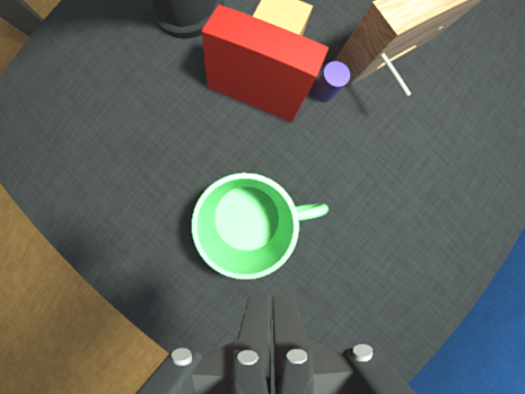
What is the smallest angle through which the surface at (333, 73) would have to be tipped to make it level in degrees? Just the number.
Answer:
0
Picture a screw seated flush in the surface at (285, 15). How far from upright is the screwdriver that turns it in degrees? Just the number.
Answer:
0
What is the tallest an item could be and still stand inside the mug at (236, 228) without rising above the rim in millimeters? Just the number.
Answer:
82
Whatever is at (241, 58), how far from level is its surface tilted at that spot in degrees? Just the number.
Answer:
80
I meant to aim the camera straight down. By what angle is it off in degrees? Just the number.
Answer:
2
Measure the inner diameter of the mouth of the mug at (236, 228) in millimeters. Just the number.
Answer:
89
